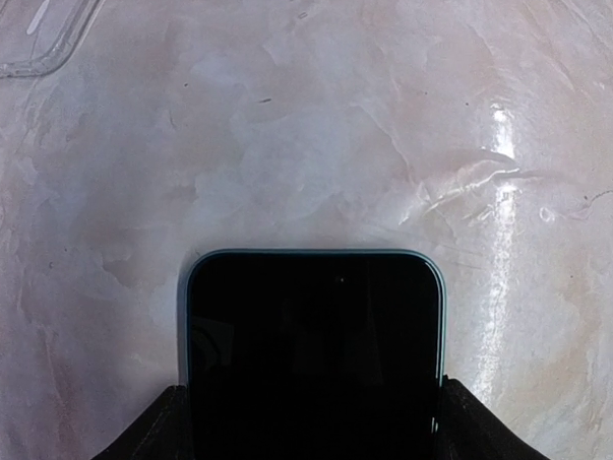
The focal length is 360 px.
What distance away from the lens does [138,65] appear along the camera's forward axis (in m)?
0.111

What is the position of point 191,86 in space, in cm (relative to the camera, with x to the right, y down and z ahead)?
(-3.8, -4.8, 10.9)

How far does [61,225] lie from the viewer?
105 mm

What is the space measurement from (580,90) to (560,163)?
0.128ft

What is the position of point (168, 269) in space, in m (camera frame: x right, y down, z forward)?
(-0.042, 0.012, 0.102)

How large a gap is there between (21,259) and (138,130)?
0.218 ft

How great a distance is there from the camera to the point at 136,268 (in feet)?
0.337

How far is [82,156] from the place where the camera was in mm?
107

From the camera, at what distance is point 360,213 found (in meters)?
0.103

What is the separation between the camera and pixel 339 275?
0.097 m

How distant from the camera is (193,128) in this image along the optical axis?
107 millimetres

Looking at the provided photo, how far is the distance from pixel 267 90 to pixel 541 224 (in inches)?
3.95

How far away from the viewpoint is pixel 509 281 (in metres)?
0.100

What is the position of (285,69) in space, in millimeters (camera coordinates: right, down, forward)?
(-7, -52, 109)

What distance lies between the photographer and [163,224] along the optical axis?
10.4cm

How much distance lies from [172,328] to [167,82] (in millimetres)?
81

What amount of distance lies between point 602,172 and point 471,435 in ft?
0.359

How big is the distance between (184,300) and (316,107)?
0.071 metres
